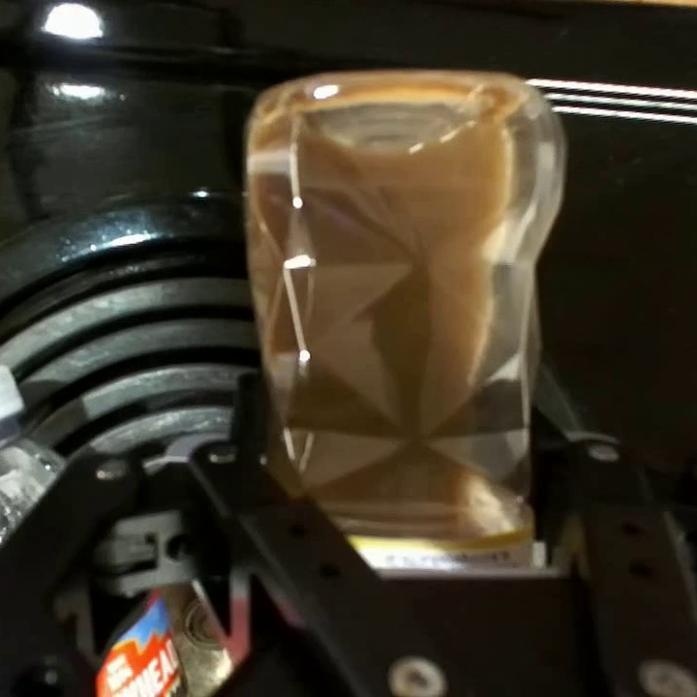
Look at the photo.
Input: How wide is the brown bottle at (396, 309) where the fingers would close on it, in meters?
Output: Approximately 0.058 meters.
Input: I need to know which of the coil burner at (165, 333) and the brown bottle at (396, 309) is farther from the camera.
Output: The coil burner is the farther one.
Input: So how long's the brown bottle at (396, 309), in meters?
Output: 0.096 meters end to end.
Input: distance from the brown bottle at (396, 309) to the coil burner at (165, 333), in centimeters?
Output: Best guess: 7.7 centimeters.
